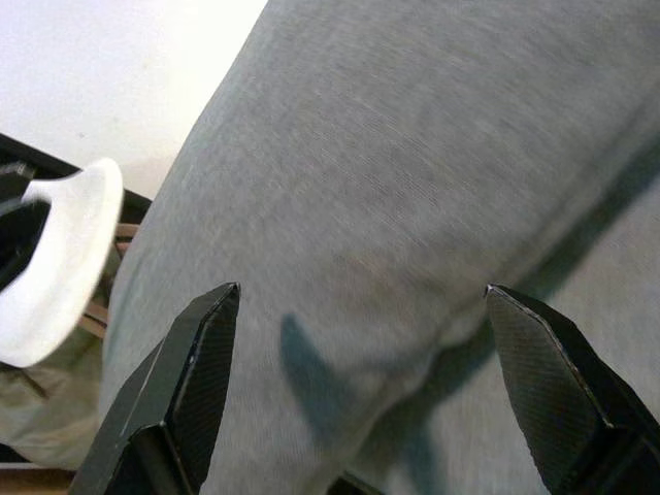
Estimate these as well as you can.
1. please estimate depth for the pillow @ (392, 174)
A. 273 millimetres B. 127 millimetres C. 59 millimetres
B.
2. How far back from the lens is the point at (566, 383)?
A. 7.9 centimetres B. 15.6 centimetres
A.
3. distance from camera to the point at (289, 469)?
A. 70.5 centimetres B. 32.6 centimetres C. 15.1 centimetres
C.
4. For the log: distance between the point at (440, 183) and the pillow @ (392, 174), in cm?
1.5 centimetres.
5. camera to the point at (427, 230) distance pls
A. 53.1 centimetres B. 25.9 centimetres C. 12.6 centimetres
C.
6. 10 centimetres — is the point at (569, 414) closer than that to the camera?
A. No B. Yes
B.
